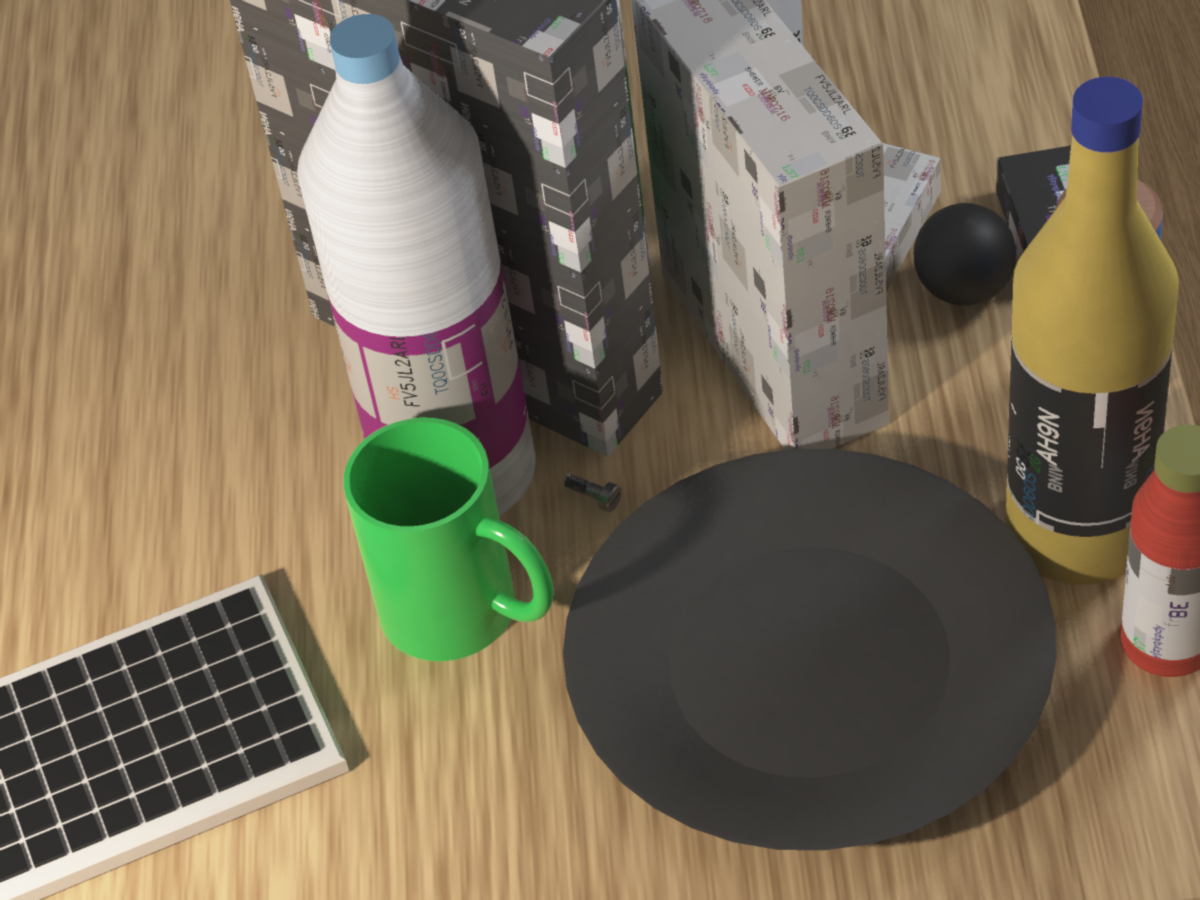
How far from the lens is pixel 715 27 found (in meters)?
1.36

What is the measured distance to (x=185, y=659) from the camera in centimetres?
137.9

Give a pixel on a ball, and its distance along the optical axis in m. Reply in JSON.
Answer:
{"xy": [964, 254], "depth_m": 1.463}

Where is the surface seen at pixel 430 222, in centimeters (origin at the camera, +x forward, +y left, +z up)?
(126.6, 8.0, 10.7)

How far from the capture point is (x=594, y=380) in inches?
55.59

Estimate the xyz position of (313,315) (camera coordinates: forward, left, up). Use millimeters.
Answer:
(1546, 164, 77)

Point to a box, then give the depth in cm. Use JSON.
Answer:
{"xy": [768, 214], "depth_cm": 131.3}

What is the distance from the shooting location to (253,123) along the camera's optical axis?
165.7 cm

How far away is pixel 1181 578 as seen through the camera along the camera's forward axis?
1273 millimetres

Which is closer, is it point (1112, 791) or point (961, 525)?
point (1112, 791)

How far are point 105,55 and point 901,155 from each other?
52.1 centimetres

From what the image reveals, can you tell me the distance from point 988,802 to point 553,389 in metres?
0.33

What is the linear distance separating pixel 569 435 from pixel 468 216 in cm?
21.6

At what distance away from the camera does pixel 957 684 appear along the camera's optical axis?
1.34 metres

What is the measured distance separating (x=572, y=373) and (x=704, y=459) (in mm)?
90

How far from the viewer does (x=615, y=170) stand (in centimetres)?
133.5

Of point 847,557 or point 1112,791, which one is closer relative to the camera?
point 1112,791

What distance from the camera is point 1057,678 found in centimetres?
134.1
